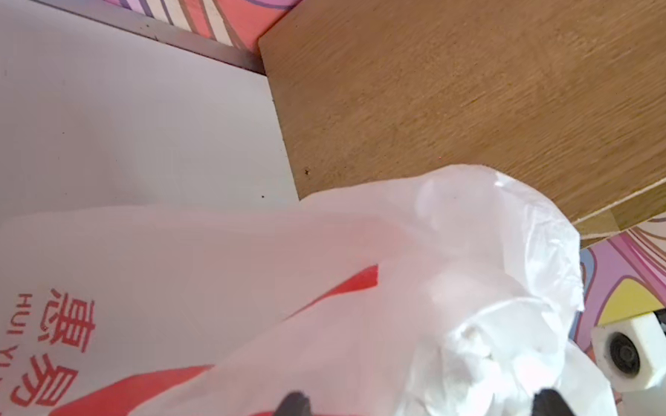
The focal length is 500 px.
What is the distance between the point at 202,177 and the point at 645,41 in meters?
0.304

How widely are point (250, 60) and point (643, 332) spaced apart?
387mm

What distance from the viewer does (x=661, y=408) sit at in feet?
0.772

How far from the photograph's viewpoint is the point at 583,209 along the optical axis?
0.282m

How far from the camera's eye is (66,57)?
33.8cm

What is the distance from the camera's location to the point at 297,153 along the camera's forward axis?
440mm

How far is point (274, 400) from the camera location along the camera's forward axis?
0.144 meters

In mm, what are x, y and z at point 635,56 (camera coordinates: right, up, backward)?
(179, 83, -259)

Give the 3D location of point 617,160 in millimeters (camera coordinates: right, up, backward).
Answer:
(168, 26, -268)

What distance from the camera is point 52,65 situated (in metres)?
0.329

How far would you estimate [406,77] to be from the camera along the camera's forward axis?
1.203 ft

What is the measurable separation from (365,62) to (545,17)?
14.8cm

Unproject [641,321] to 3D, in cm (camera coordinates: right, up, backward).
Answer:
(15.7, -5.4, -23.8)

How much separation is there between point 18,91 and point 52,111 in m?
0.018

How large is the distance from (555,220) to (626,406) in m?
0.159

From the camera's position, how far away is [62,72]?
1.090 feet

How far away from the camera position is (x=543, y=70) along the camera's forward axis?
0.971 ft
